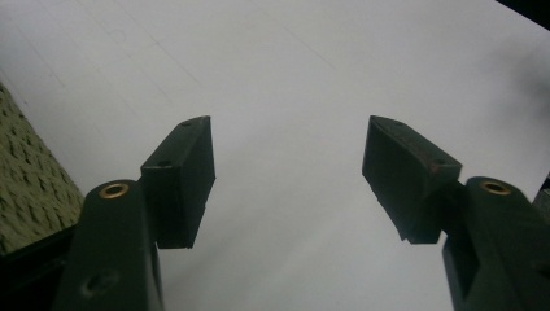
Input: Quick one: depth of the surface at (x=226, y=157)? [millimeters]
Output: Close to 223 millimeters.
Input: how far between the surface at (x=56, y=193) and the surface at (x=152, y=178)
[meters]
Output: My estimate is 0.118 meters.
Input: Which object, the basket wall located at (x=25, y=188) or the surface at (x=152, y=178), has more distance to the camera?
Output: The basket wall located at (x=25, y=188), I'd say.
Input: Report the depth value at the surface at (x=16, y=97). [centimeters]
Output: The camera is 22.4 centimeters from the surface at (x=16, y=97).
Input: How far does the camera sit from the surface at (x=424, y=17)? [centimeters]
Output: Its depth is about 34.5 centimeters.
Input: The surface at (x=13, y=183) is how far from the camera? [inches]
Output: About 4.6 inches from the camera.
